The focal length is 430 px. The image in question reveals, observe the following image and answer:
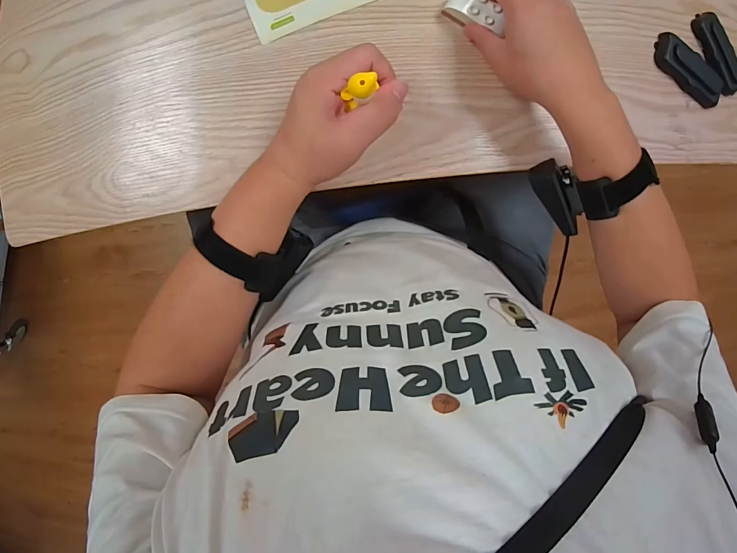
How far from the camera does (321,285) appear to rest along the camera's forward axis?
13.57 inches

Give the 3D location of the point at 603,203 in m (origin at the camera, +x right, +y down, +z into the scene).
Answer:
(0.189, -0.058, 0.302)

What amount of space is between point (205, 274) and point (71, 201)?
23.0 cm

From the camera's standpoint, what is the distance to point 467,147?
37.9 cm

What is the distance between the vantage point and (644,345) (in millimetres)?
288

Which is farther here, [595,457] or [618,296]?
[618,296]

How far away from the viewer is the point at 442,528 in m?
0.161

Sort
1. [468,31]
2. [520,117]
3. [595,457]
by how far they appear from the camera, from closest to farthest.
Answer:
[595,457]
[468,31]
[520,117]

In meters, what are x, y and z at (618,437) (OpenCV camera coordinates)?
(0.136, 0.090, 0.192)

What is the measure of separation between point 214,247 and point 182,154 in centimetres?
12.7

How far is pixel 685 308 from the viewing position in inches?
11.22

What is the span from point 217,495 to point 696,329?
0.361m

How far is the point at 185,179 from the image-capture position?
1.241 ft

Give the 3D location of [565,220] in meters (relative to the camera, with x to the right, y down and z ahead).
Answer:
(0.178, -0.050, 0.353)

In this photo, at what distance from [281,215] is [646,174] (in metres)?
0.293

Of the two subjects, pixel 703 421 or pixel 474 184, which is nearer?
pixel 703 421

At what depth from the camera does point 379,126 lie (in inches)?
10.94

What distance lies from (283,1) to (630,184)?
0.349 metres

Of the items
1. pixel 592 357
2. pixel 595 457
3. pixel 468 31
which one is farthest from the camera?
pixel 468 31

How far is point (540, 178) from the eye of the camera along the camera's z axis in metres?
0.342

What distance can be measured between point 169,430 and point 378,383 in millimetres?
151

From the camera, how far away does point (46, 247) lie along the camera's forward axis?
46.46 inches
